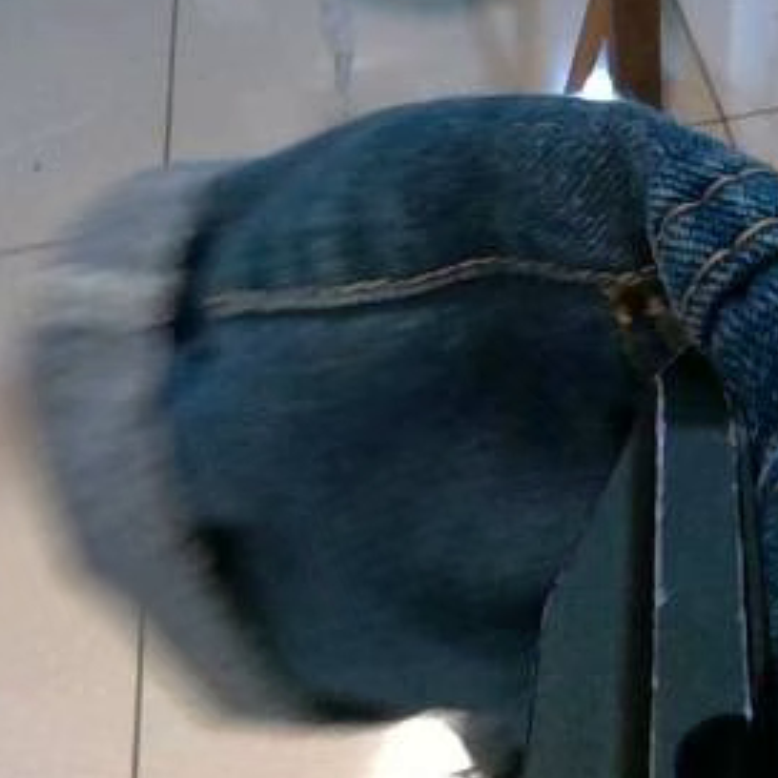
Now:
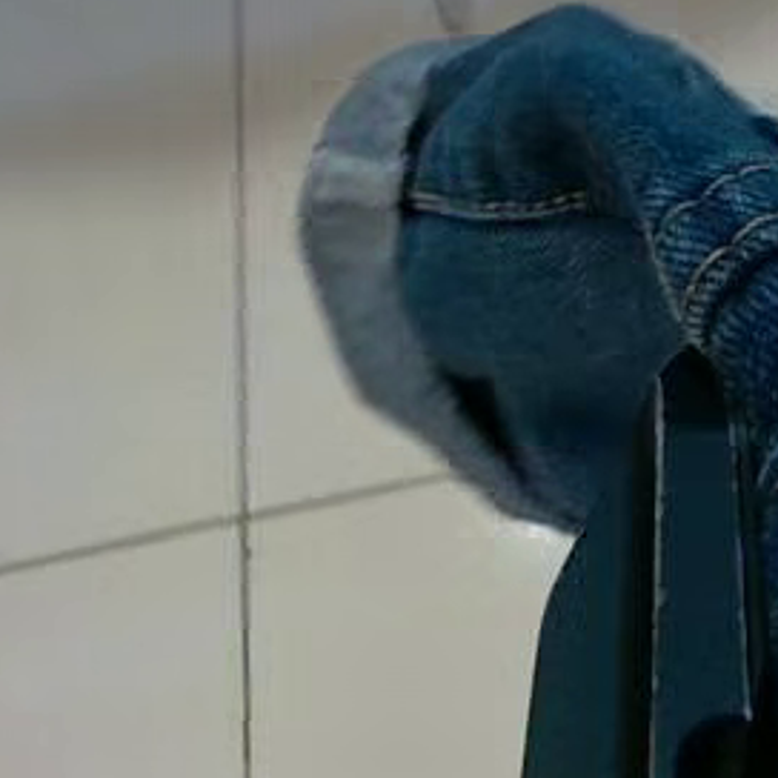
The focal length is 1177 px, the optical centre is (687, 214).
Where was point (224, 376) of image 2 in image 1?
[117, 689]
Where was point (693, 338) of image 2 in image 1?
on the gripper
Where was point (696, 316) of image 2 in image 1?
on the gripper
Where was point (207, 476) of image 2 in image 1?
out of view
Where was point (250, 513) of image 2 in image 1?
out of view
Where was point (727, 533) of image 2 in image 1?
on the gripper
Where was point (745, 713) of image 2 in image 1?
on the gripper
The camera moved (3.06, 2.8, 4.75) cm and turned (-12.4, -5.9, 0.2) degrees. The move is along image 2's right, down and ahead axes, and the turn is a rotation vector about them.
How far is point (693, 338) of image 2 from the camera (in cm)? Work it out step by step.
Same point in image 1: it moves with the camera, so can't triangulate
Depth ≈ 9.9 cm
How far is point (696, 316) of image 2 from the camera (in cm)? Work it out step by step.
Same point in image 1: it moves with the camera, so can't triangulate
Depth ≈ 9.9 cm
